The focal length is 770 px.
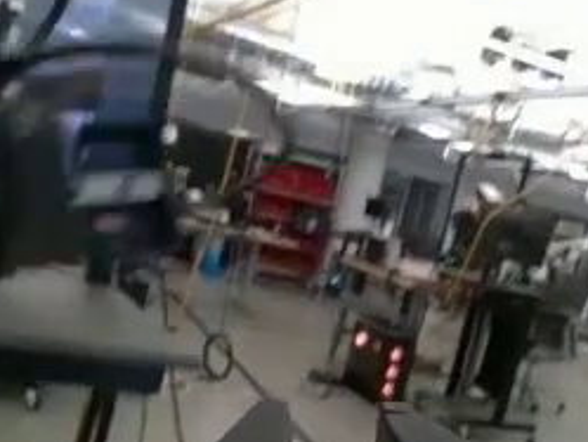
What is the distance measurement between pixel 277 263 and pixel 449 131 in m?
1.55

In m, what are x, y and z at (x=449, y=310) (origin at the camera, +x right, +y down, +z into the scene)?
(1.028, 0.603, 5.087)

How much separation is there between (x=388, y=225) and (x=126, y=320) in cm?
452.1

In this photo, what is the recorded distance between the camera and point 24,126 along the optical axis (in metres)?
0.27

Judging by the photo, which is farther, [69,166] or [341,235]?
[341,235]

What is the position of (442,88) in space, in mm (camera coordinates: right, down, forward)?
(1022, -899, 5468)

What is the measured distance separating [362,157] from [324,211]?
0.47 meters

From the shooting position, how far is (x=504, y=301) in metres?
4.85

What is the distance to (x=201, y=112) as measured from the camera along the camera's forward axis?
5357mm

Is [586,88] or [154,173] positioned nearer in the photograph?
[154,173]

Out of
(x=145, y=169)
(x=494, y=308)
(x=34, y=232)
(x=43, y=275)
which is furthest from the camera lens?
(x=494, y=308)

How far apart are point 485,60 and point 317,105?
3.901ft

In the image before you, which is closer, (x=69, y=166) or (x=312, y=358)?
(x=69, y=166)

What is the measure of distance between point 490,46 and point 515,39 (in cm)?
18.3

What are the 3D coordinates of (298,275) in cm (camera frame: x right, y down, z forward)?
(3.0, 41.4, 570.6)

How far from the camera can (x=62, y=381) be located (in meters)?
0.96

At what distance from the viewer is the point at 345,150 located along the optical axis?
5.54m

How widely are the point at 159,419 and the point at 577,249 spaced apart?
138.20 inches

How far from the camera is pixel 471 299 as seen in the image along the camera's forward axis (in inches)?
191.50

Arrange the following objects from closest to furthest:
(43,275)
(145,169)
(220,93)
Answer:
(145,169)
(43,275)
(220,93)

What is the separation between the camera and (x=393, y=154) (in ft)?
18.21

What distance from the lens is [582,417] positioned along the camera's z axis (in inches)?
212.31

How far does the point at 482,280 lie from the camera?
15.889ft
